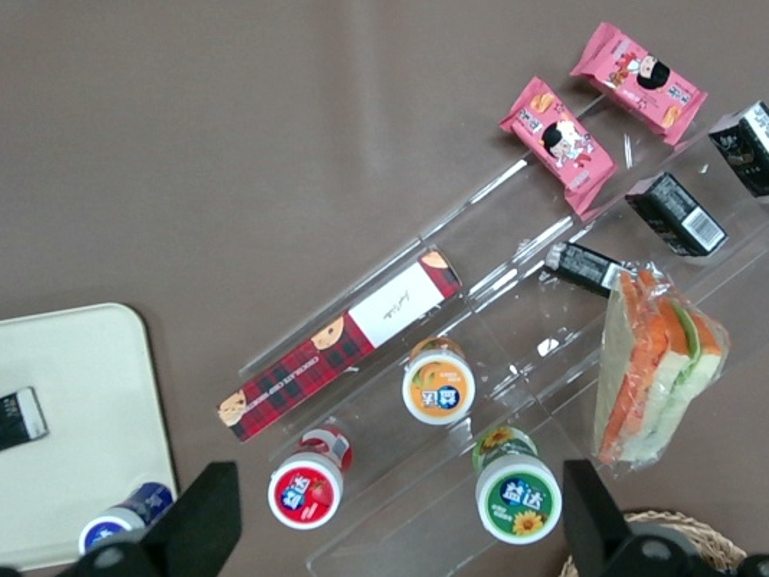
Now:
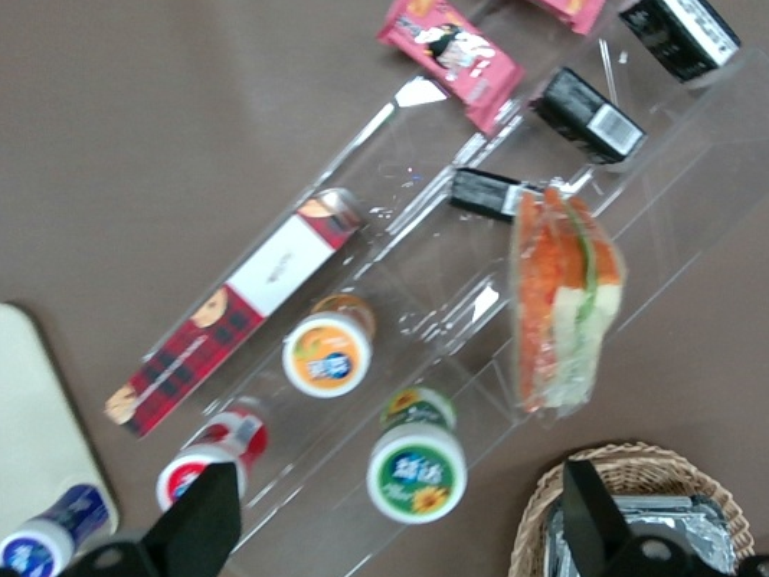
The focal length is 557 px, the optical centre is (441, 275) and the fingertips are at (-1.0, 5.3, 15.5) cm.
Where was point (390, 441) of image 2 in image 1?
[501, 466]
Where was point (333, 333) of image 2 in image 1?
[449, 368]
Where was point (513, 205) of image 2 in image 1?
[611, 280]
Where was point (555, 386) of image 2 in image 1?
[636, 440]
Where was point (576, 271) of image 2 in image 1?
[681, 341]
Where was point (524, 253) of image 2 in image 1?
[636, 320]
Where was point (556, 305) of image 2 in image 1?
[660, 367]
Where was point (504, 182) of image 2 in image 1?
[605, 259]
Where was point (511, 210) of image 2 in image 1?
[609, 284]
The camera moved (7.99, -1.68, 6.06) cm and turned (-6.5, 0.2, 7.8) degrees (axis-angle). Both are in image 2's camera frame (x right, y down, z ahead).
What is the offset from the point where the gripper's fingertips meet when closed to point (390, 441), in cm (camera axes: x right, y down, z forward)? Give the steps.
Match in image 1: (501, 466)
Lens distortion: small
Corrected for the turn = (501, 466) rotated by (6.5, -0.2, -7.8) degrees = (518, 389)
Shift in x = 518 - 390 = 128 px
Pixels from centre = 518 - 441 = 77 px
Depth = (focal length * move right - pixels from centre * move ahead) / shift = (557 * 7.99 - 77 * 6.06) / 128 = (4450.43 - 466.62) / 128 = 3983.81 / 128 = 31.1 cm
Right of the camera = (x - centre x) * depth / focal length = (390 - 441) * 31.1 / 557 = -2.8 cm
Down from the camera = (y - centre y) * depth / focal length = (441 - 275) * 31.1 / 557 = 9.3 cm
From the fingertips = (right, down, depth) - fingertips = (-2.8, 9.3, 31.1) - (-1.0, 5.3, 15.5) = (-1.8, 4.0, 15.6) cm
Would the fingertips close on that exact spot? no
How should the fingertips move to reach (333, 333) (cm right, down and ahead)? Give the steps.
Match in image 1: (449, 368)
Lens distortion: small
Corrected for the turn = (449, 368) rotated by (6.5, -0.2, -7.8) degrees = (455, 302)
Shift in x = 455 - 333 = 122 px
Pixels from centre = 455 - 441 = 14 px
Depth = (focal length * move right - pixels from centre * move ahead) / shift = (557 * 7.99 - 14 * 6.06) / 122 = (4450.43 - 84.84) / 122 = 4365.59 / 122 = 35.8 cm
Right of the camera = (x - centre x) * depth / focal length = (333 - 441) * 35.8 / 557 = -6.9 cm
Down from the camera = (y - centre y) * depth / focal length = (333 - 275) * 35.8 / 557 = 3.7 cm
From the fingertips = (right, down, depth) - fingertips = (-6.9, 3.7, 35.8) - (-1.0, 5.3, 15.5) = (-5.9, -1.6, 20.3) cm
Would the fingertips close on that exact spot? no
